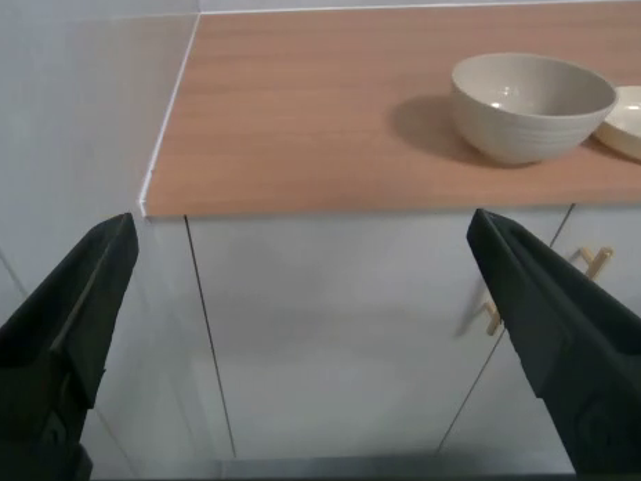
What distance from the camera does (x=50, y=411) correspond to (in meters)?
0.070

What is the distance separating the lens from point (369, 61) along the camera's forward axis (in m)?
0.576

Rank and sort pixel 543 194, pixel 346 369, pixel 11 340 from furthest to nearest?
pixel 346 369
pixel 543 194
pixel 11 340

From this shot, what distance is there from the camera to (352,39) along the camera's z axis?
0.636m

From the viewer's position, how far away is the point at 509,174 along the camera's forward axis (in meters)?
0.388

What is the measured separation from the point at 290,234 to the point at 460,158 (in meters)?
0.160

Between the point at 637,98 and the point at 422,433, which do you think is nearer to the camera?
the point at 637,98

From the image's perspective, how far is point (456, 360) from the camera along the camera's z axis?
1.836 ft

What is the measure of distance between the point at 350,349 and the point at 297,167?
237 millimetres

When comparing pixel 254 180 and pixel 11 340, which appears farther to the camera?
pixel 254 180

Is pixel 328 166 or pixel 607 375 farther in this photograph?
pixel 328 166

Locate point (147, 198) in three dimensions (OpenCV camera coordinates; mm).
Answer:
(-146, -36, 369)

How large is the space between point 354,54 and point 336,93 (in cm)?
12.7

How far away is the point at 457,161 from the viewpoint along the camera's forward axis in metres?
0.402

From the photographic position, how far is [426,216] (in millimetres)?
397

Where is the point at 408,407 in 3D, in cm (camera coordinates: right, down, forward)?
(12.0, 23.0, 63.5)

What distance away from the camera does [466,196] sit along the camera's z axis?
0.370 metres

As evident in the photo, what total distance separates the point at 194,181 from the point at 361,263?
0.170 meters

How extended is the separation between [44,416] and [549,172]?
0.409 metres

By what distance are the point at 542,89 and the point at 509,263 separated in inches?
16.60

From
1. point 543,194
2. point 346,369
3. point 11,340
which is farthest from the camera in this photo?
point 346,369

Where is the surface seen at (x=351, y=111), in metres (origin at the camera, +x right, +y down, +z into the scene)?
(0.030, -0.131, 0.466)

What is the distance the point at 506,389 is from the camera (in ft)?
2.034
